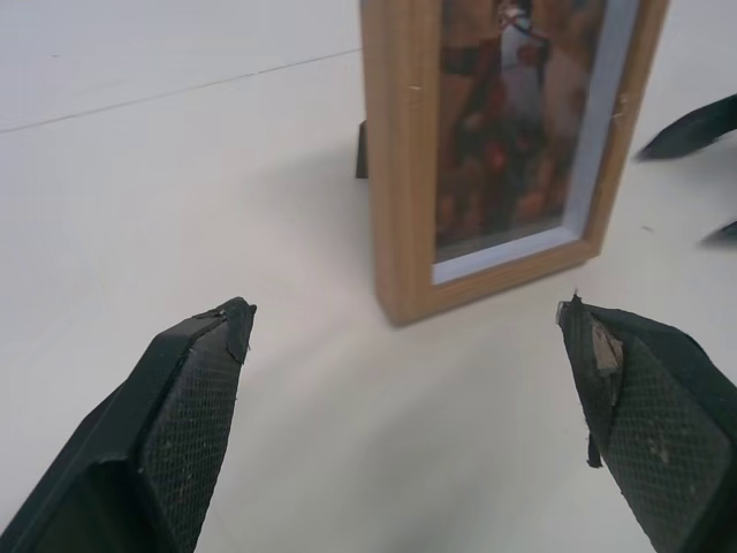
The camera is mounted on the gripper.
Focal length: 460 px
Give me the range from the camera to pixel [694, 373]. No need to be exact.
7 centimeters
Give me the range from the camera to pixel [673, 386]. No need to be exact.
7 centimeters
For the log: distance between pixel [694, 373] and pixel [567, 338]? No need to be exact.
3 centimeters
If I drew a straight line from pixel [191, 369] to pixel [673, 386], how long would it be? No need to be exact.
7 centimeters
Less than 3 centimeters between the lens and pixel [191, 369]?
nope
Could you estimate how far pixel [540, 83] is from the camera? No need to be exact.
17 centimeters
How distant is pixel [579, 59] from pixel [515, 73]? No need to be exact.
3 centimeters
